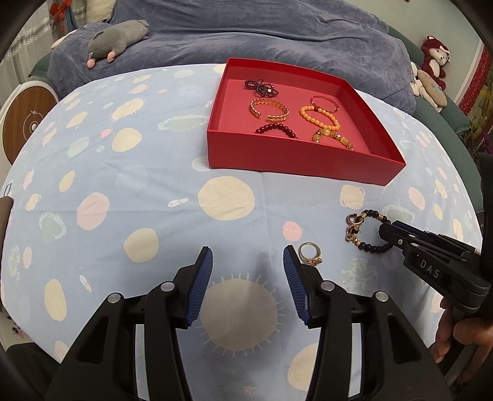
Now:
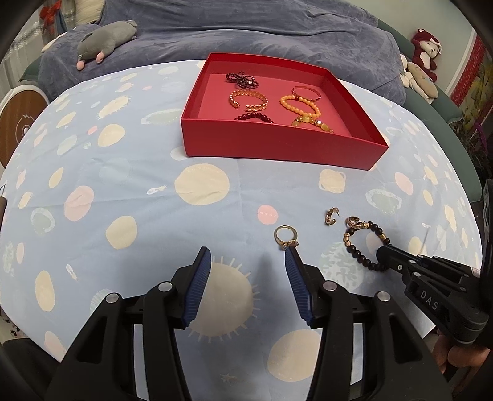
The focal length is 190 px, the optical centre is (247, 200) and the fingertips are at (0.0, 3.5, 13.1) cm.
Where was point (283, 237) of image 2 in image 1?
[307, 254]
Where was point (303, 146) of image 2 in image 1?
[326, 162]
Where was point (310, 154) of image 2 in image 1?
[331, 169]
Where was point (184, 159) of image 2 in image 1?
[207, 170]
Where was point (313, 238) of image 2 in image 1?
[335, 255]
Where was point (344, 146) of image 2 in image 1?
[364, 162]
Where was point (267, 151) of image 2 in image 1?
[290, 166]
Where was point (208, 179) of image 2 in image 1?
[233, 193]
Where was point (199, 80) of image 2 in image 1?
[220, 87]
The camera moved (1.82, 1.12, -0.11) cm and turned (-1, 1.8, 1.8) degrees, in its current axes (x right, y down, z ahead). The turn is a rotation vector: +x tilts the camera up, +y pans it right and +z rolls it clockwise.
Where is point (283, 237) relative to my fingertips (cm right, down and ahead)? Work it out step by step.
In image 1: (307, 254)
Lens distortion: too large to triangulate
Depth by eye ≈ 16.3 cm
Right of the camera ≈ 3.2 cm
Down from the camera ≈ 3.3 cm
Offset = (right, down, depth) - fingertips = (3.2, 3.3, 16.3) - (0.0, 3.5, 13.1) = (3.2, -0.2, 3.2) cm
Between the fingers? no
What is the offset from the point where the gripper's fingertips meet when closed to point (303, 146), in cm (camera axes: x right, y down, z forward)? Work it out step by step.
In image 1: (326, 162)
Lens distortion: too large to triangulate
Depth by eye ≈ 18.8 cm
Right of the camera ≈ 5.9 cm
Down from the camera ≈ -5.6 cm
Offset = (right, down, depth) - fingertips = (5.9, -5.6, 18.8) - (0.0, 3.5, 13.1) = (5.9, -9.1, 5.7) cm
Between the fingers? no
